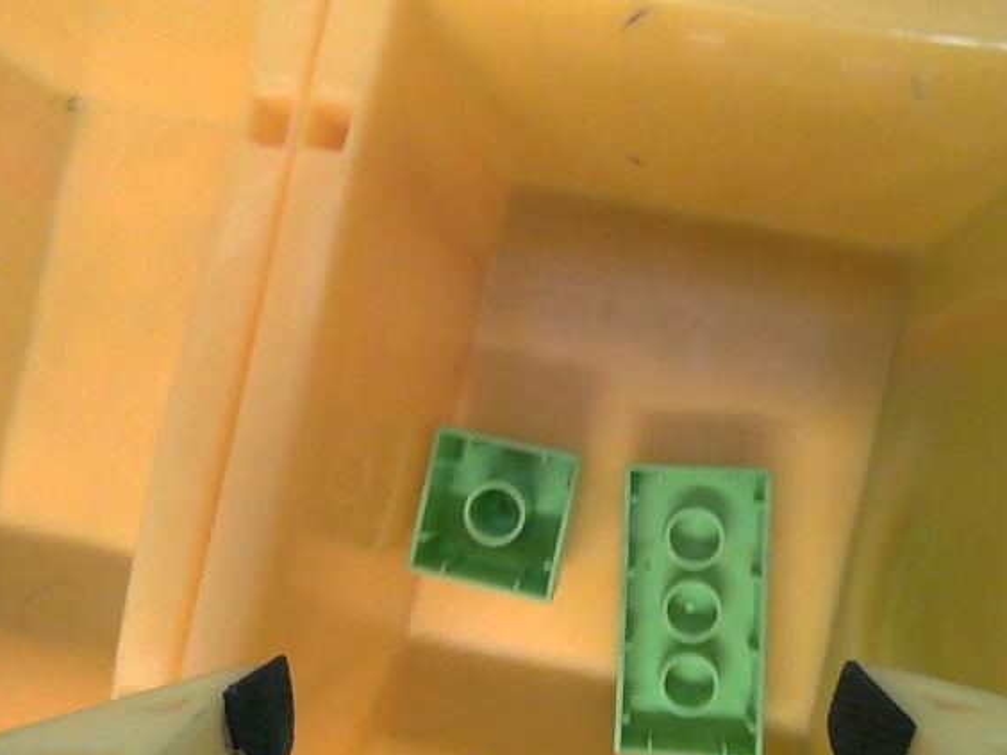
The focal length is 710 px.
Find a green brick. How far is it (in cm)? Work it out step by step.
Position in the image: (693, 629)
Edge pixels: (624, 612), (765, 619)
Size in pixels = √((765 − 624)² + (619 − 612)²) = 141 px
True size ≈ 3.0 cm
Distance = focal length × true size / size in pixels = 710 × 3.0 / 141 = 15.1 cm
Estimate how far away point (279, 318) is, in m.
0.100
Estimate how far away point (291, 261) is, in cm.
10.2
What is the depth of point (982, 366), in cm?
12.1
